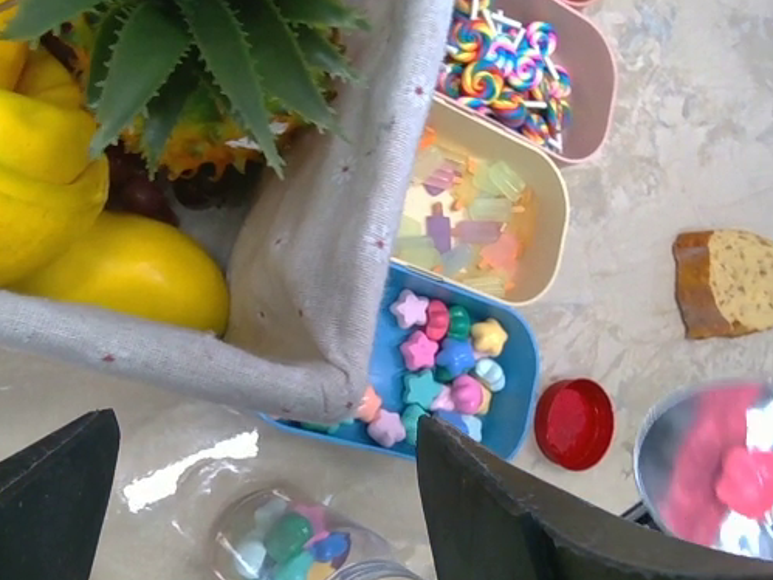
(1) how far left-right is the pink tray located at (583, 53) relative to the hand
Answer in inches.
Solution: 8.1 right
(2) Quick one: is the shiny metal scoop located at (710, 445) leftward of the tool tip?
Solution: No
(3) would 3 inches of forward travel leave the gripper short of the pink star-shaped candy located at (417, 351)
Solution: Yes
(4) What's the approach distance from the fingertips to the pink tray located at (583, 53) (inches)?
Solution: 12.9
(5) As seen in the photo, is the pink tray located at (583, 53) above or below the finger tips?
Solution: Above
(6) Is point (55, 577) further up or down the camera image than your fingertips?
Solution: Down
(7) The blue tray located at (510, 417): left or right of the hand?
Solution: right
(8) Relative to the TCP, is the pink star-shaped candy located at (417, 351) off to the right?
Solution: Yes
